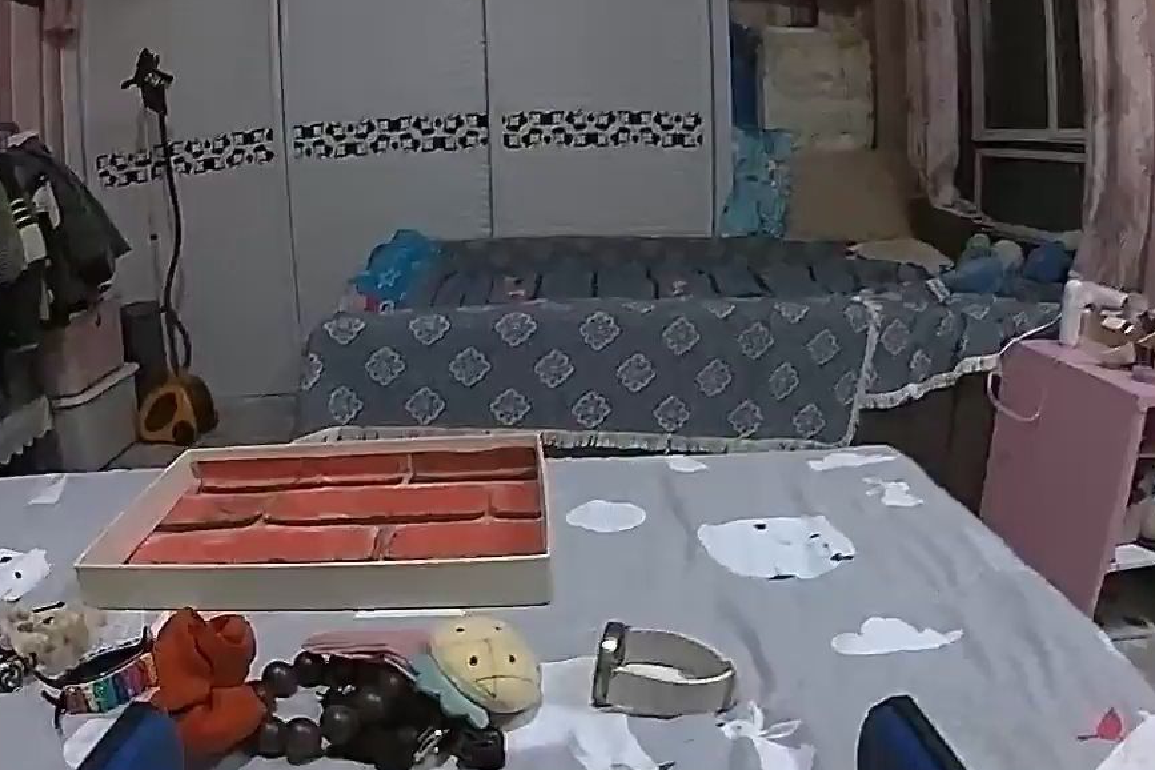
[request] From the camera's view, which side of the yellow plush charm should you push, right or left, to slide it away from the watch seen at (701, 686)?
[reply] Right
[request] Which way could the watch slide in the image and risk hitting the yellow plush charm, right or left?
[reply] Left
